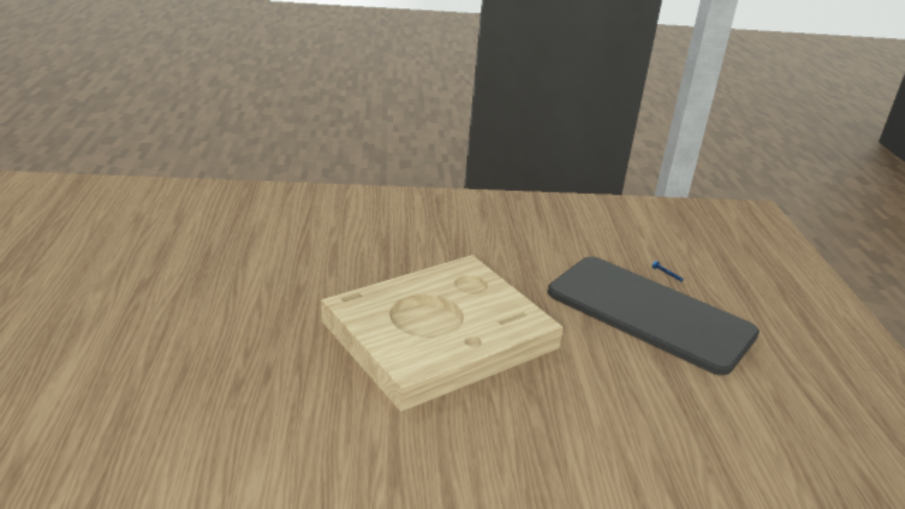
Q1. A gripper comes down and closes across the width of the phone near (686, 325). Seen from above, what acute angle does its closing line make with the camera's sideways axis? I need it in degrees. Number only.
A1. 55

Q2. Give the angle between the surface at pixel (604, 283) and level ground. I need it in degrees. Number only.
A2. 0

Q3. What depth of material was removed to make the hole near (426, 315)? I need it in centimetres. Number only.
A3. 1

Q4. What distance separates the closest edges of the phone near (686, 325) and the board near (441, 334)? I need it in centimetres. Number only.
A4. 4

